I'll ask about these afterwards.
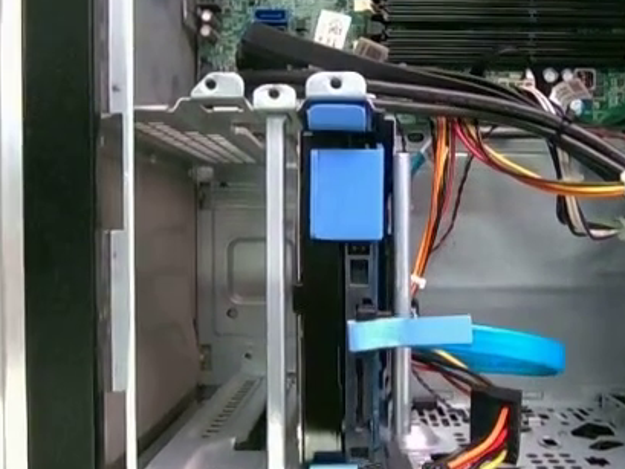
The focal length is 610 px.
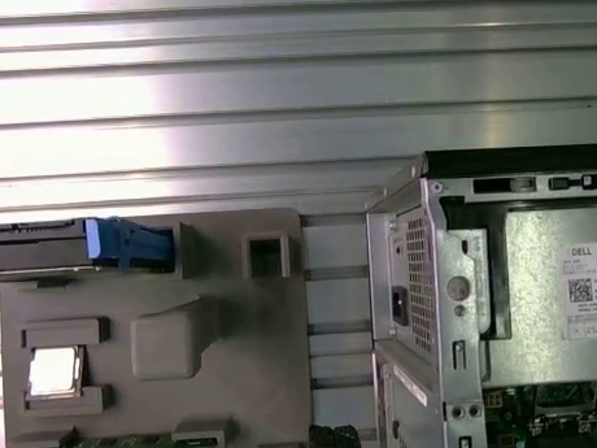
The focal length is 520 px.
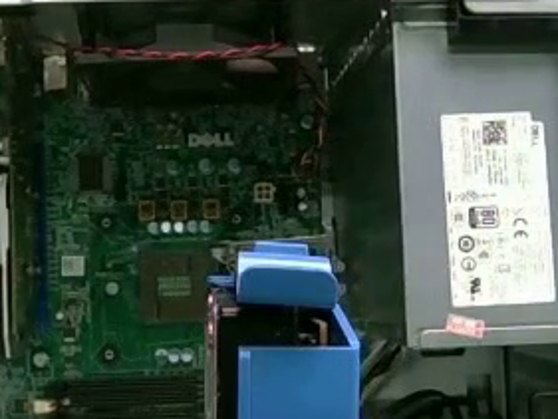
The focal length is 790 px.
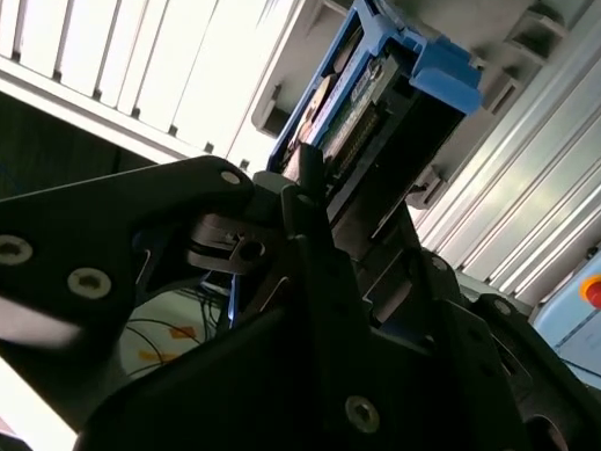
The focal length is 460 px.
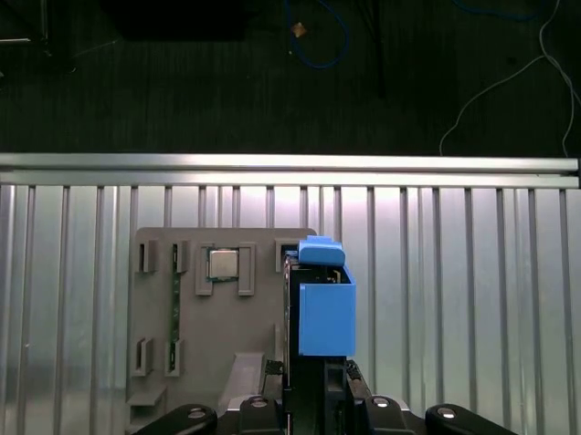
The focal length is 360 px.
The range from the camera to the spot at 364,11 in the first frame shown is 0.30 m.
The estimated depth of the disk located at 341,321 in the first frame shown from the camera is 0.18 m.
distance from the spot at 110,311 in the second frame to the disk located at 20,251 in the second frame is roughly 0.15 m
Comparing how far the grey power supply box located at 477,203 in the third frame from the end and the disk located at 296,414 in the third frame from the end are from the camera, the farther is the grey power supply box.
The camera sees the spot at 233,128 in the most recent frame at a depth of 1.24 m.
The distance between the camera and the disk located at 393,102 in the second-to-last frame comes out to 0.13 m.
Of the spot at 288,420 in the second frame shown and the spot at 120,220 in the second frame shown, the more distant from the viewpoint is the spot at 288,420 in the second frame shown.
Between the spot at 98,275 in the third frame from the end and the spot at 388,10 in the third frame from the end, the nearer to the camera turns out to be the spot at 388,10 in the third frame from the end.
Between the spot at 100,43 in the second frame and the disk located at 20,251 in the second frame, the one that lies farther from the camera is the spot at 100,43 in the second frame.
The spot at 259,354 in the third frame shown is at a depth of 0.12 m.
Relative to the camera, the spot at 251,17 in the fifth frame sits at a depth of 1.27 m.
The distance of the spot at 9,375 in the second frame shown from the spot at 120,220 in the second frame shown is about 0.20 m.
